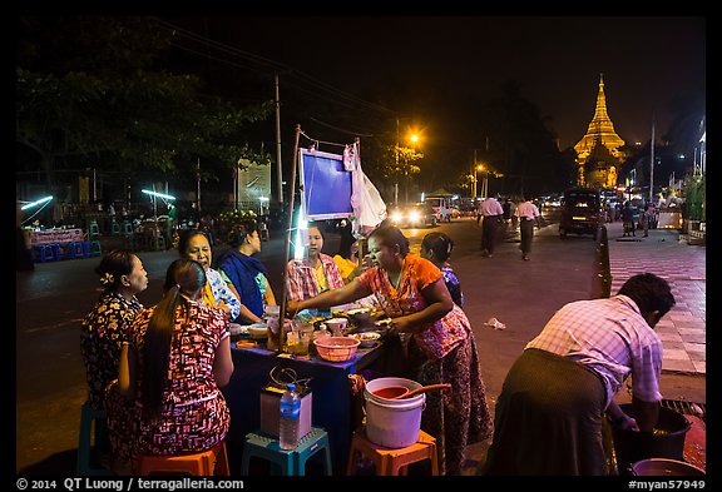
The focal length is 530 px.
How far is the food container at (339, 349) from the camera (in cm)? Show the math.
Edges: (313, 343), (359, 344)
True size ≈ 31.2 cm
Size in the image = √((359 - 313)² + (344 - 343)²) = 46 px
Depth = focal length · true size / size in the image = 530 · 31.2 / 46 = 359.5 cm
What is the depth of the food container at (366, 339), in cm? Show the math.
Edges: (355, 338), (381, 335)
True size ≈ 19.5 cm
Size in the image = √((381 - 355)² + (338 - 335)²) = 26 px
Depth = focal length · true size / size in the image = 530 · 19.5 / 26 = 397.5 cm
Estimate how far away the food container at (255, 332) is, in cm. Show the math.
Edges: (242, 332), (268, 333)
True size ≈ 20.8 cm
Size in the image = √((268 - 242)² + (333 - 332)²) = 26 px
Depth = focal length · true size / size in the image = 530 · 20.8 / 26 = 424.0 cm
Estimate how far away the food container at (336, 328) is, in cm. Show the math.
Edges: (326, 322), (347, 322)
True size ≈ 17.2 cm
Size in the image = 347 - 326 = 21 px
Depth = focal length · true size / size in the image = 530 · 17.2 / 21 = 434.1 cm
